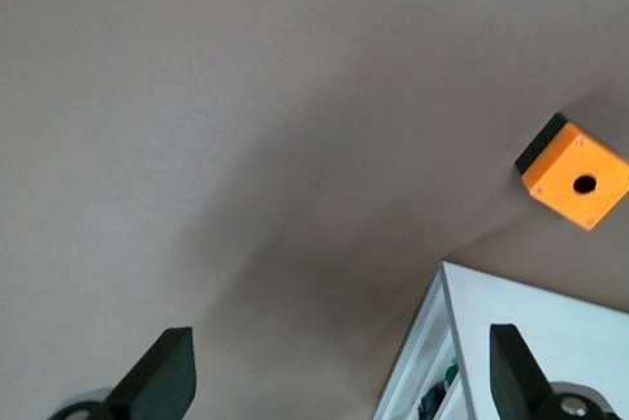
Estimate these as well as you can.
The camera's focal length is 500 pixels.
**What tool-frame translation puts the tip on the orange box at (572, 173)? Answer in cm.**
right by 19.5 cm, up by 0.4 cm, forward by 29.6 cm

